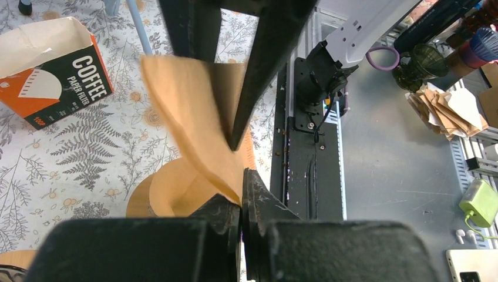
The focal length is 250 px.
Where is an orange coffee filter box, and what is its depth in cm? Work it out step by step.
Position in the image: (54, 79)
Edges: (27, 24), (68, 114)
Span in the image = √((68 − 27)² + (114 − 24)²) = 99 px
True span ≈ 13.9 cm
Depth = focal length × true span ÷ span in the image = 250 × 13.9 ÷ 99 = 35.1 cm
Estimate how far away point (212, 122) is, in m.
0.11
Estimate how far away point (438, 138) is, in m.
0.66
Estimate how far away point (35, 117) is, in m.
0.38
